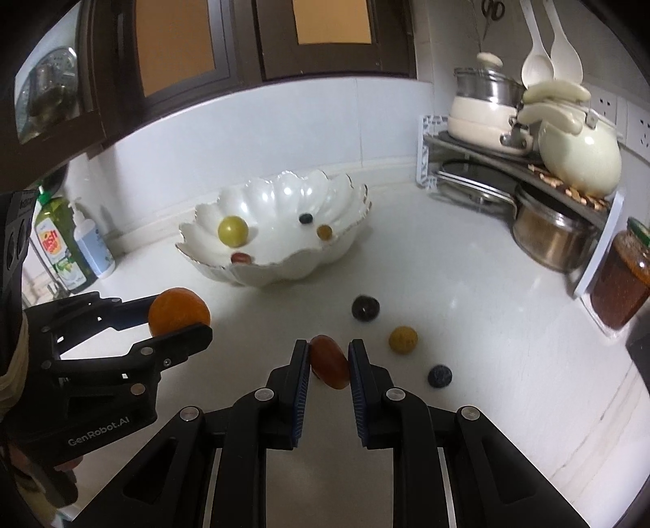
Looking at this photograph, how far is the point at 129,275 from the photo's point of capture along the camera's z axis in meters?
0.38

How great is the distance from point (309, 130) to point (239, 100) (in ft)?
0.50

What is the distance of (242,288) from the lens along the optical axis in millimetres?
315

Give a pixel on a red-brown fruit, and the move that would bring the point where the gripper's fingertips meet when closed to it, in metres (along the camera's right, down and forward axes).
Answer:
(330, 361), offset (0.000, 0.003, -0.014)

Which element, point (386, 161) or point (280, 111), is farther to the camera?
point (386, 161)

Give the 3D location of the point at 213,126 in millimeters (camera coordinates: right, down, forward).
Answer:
(-217, -288, 371)

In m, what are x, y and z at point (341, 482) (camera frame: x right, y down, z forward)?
(0.010, 0.152, 0.142)

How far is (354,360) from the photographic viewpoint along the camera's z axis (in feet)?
0.33

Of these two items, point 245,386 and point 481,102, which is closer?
point 245,386

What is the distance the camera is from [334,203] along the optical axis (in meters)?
0.40

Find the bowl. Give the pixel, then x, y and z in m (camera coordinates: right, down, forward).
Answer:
[325,251], at (-0.003, -0.029, 0.266)

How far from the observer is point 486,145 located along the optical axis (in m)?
0.30

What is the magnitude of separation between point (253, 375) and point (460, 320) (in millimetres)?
221

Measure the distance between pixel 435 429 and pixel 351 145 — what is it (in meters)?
0.52

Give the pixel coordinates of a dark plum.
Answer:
(365, 308)

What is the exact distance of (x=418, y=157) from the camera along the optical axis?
0.45 metres

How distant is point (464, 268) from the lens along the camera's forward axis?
0.991 feet

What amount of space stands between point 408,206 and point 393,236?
0.372ft

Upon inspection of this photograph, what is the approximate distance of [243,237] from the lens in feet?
1.20

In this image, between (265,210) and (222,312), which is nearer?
(222,312)
